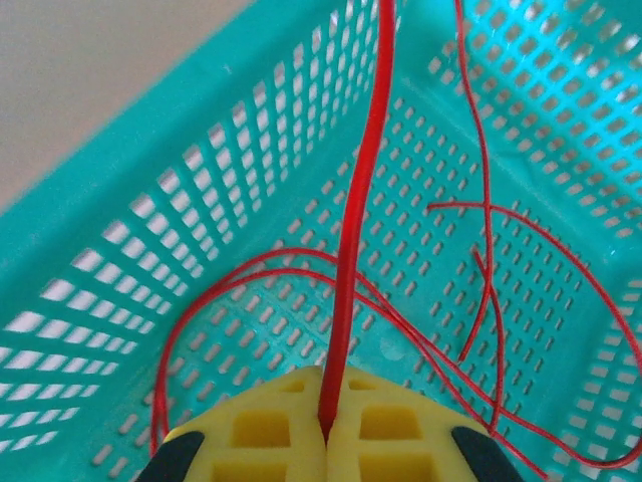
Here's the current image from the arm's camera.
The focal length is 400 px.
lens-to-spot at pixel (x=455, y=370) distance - 21.3 centimeters
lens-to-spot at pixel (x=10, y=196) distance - 18.8 centimeters
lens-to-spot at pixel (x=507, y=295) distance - 23.5 centimeters
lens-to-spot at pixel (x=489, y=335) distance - 22.6 centimeters
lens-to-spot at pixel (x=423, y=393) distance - 21.0 centimeters
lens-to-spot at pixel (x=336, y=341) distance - 7.0 centimeters
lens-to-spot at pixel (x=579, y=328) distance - 24.1 centimeters
